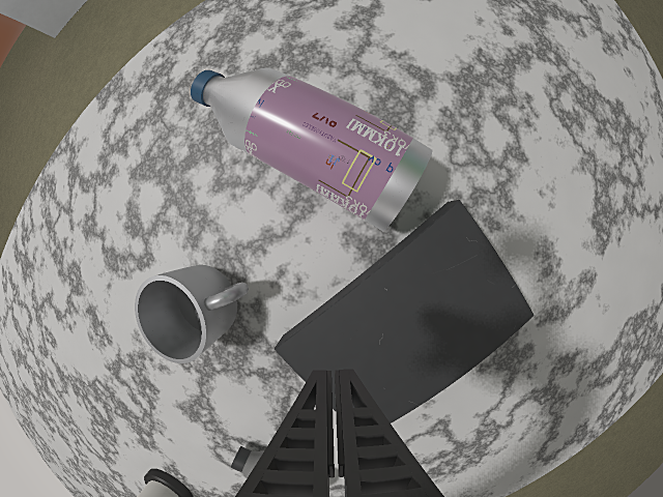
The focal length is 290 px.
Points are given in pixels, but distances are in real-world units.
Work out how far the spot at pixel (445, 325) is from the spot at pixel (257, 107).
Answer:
8.0 in
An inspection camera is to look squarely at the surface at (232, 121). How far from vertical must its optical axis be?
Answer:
36°
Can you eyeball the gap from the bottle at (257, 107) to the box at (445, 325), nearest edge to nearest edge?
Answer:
0.7 in
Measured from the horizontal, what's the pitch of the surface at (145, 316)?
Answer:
90°
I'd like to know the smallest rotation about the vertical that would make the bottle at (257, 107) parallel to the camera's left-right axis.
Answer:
31°
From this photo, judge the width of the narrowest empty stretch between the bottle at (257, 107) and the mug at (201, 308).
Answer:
3.5 in
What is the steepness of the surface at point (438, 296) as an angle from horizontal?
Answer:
0°
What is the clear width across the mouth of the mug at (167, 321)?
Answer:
2.6 in
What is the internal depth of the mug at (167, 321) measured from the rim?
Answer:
2.3 in
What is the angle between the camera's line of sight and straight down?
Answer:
9°
